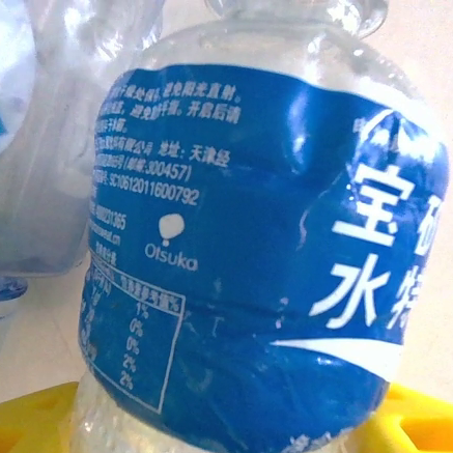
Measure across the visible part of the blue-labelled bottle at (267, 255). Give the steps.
Real span ~ 5.4 cm
Edge pixels: (90, 241), (423, 268)
Span in pixels = sqrt((423 - 90)**2 + (268 - 241)**2) = 334 px
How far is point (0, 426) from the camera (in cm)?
7.1
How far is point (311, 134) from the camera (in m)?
0.054
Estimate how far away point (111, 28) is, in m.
0.104
